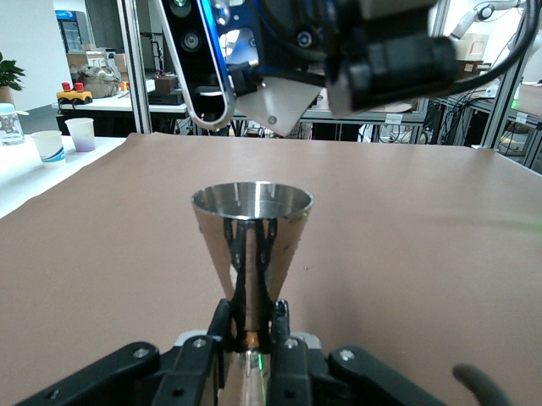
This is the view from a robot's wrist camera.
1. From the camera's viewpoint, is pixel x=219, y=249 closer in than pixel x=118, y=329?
yes
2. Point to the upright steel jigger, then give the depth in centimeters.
x=251, y=244, 11cm
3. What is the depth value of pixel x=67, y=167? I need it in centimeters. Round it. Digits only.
84
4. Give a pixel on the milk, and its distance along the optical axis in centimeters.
no milk in this image
